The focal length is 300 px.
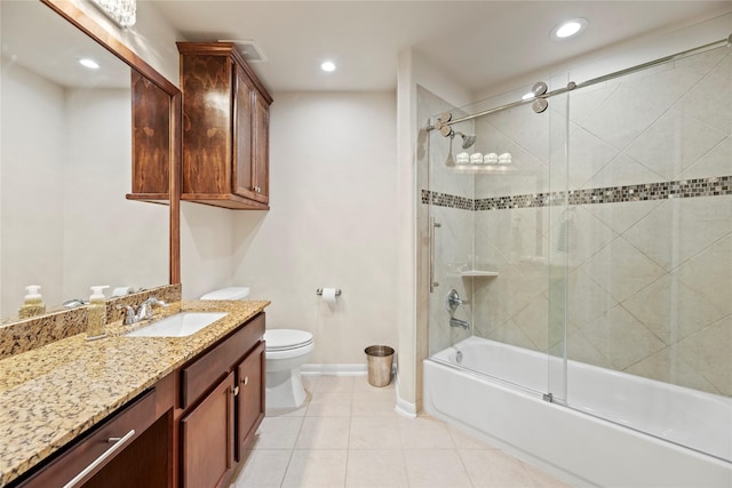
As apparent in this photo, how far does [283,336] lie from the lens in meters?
2.37

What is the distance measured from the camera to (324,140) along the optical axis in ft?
8.94

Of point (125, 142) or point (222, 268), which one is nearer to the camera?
point (125, 142)

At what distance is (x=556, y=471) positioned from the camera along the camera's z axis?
1554 mm

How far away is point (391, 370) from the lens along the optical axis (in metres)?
2.61

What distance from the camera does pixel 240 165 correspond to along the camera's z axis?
81.8 inches

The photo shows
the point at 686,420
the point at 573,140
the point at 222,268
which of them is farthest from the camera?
the point at 222,268

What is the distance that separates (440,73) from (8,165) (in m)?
2.48

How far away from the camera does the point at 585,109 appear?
6.71 feet

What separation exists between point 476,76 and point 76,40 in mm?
2471

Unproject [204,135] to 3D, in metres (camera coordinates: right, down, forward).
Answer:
(-1.04, -0.70, 1.94)

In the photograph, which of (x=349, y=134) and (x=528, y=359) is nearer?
(x=528, y=359)

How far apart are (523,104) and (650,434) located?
1874mm

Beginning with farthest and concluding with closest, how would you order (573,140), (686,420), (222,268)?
(222,268) > (573,140) > (686,420)

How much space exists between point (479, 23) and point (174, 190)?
6.99 ft

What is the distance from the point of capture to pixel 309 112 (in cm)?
272

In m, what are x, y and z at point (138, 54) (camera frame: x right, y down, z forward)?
(-1.20, -1.00, 1.58)

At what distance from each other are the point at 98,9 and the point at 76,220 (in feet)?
3.18

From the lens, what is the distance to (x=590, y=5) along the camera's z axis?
5.53 ft

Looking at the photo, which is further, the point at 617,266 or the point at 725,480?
the point at 617,266

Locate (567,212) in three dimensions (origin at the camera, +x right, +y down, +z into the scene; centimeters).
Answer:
(138, -22, 206)

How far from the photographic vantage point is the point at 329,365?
2762 mm

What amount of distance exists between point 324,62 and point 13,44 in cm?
166
